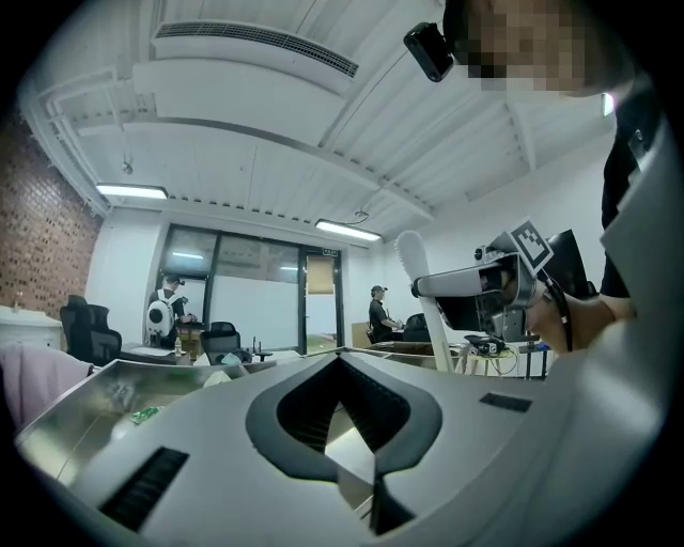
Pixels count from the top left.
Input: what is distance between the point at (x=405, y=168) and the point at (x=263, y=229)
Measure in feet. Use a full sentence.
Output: A string stretched from the point at (x=405, y=168) to the point at (x=263, y=229) would measure 8.3 ft.
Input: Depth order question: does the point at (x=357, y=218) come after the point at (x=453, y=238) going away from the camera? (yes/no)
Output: yes
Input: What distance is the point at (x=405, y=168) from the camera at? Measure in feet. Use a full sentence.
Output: The point at (x=405, y=168) appears at a camera distance of 5.8 ft.
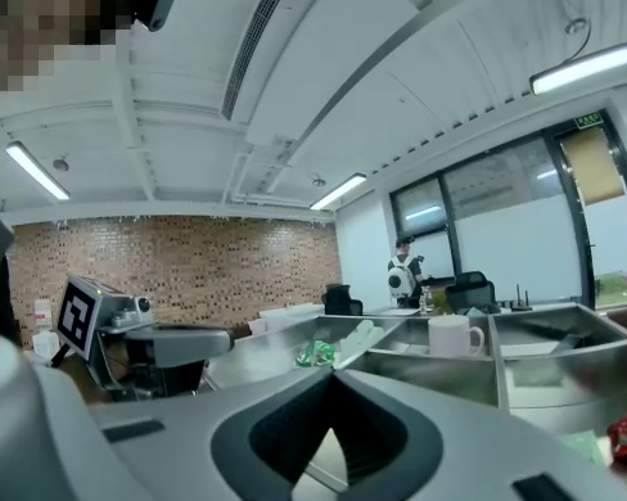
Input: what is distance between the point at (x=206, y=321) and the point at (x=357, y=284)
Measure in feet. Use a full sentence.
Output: A string stretched from the point at (x=206, y=321) to the point at (x=357, y=284) would measure 9.2 ft.
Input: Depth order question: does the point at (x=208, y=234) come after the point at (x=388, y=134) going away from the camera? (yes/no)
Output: yes
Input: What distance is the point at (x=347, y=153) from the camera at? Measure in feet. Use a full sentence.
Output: The point at (x=347, y=153) appears at a camera distance of 8.7 ft.
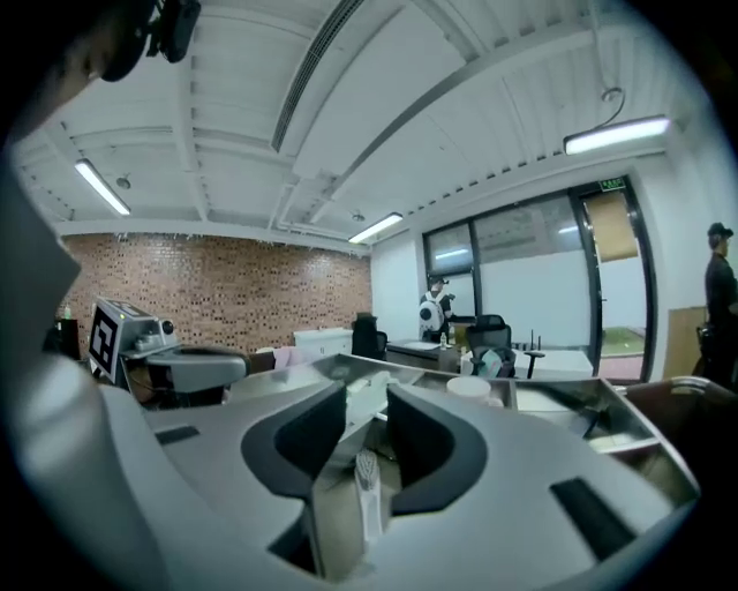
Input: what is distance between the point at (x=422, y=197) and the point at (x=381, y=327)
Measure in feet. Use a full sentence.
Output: A string stretched from the point at (x=422, y=197) to the point at (x=381, y=327) would measure 8.9 ft.
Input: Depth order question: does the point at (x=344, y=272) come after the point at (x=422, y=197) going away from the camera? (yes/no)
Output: yes
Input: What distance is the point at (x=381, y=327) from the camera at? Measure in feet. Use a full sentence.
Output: The point at (x=381, y=327) appears at a camera distance of 12.7 ft.
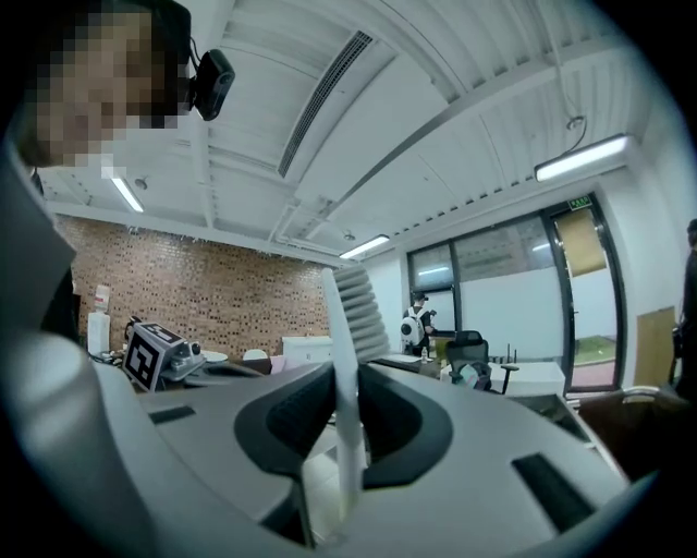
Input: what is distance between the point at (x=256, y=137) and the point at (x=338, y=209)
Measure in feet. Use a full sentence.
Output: A string stretched from the point at (x=256, y=137) to the point at (x=338, y=209) would measure 4.4 ft.
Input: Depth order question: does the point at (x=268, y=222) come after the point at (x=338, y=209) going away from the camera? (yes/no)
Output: yes
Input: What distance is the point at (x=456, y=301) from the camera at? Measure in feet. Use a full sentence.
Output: The point at (x=456, y=301) appears at a camera distance of 8.1 ft.
